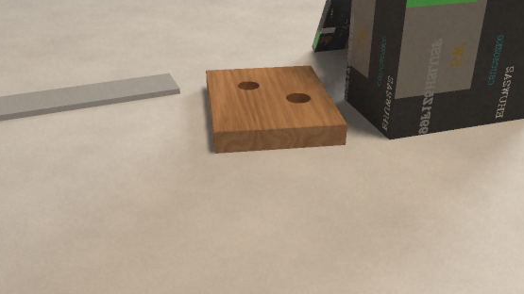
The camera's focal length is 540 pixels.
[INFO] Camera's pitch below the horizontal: 29°
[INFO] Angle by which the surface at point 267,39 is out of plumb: 90°
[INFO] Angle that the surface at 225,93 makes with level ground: 0°
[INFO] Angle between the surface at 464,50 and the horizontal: 90°
